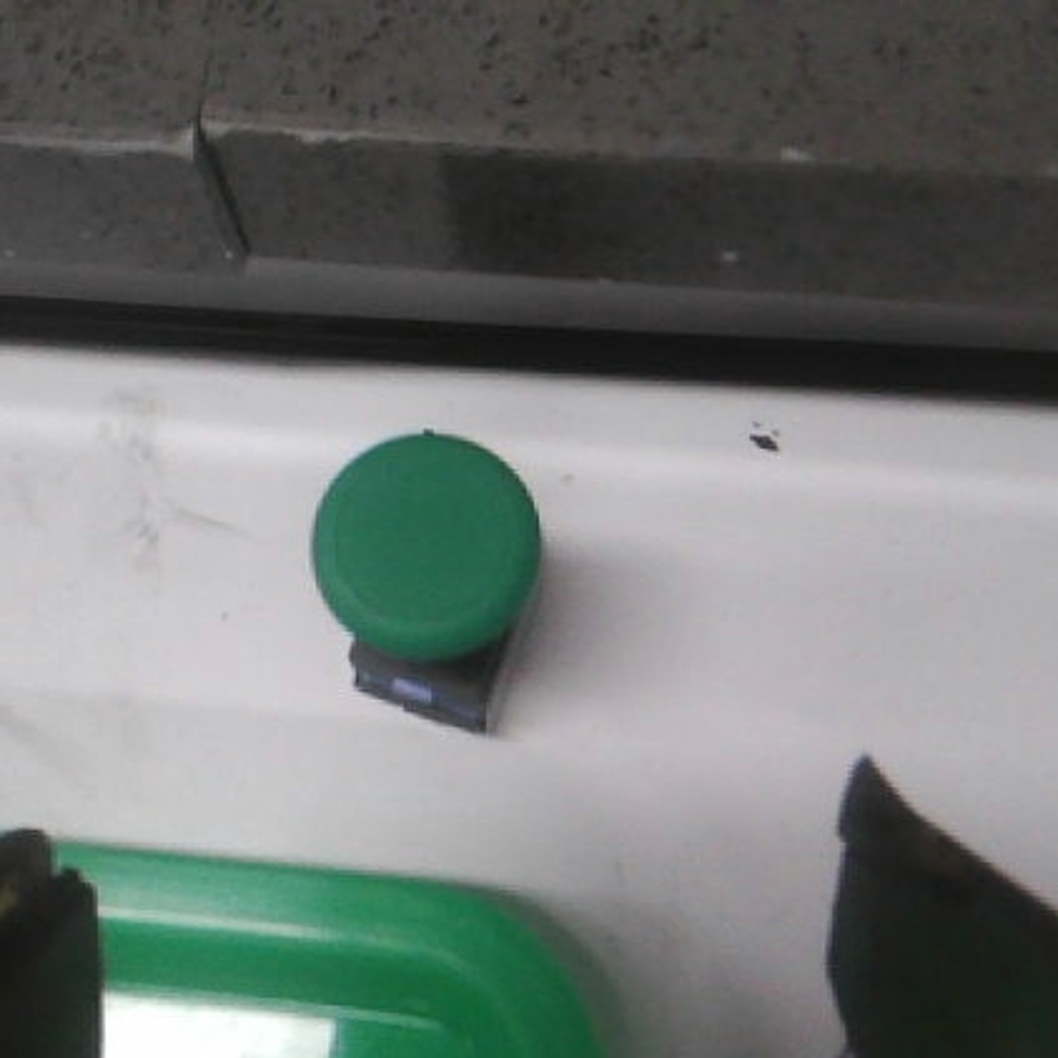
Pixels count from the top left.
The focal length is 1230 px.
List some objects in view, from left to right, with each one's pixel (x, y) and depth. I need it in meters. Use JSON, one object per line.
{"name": "green bottle cap", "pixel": [427, 545], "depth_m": 0.204}
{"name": "small black box", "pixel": [457, 693], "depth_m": 0.238}

